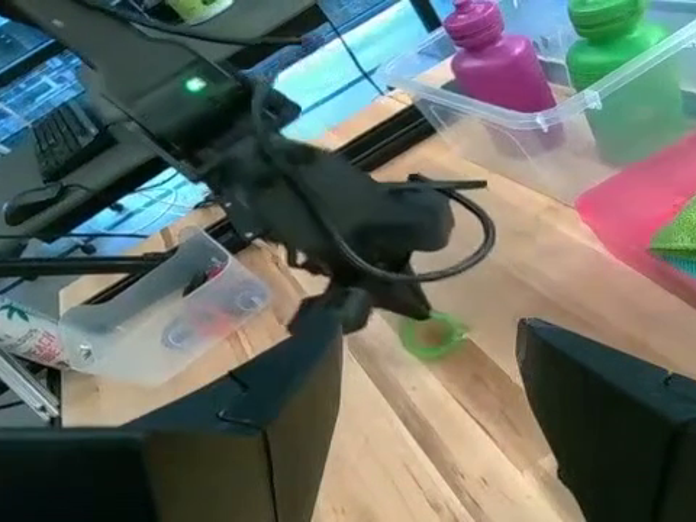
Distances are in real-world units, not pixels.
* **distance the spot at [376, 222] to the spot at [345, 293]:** 5.0 centimetres
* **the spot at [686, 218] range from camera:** 29.0 centimetres
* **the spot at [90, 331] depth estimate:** 68.0 centimetres
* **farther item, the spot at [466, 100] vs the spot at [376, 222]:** the spot at [466, 100]
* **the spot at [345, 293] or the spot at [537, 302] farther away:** the spot at [537, 302]
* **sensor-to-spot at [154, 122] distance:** 30.1 centimetres
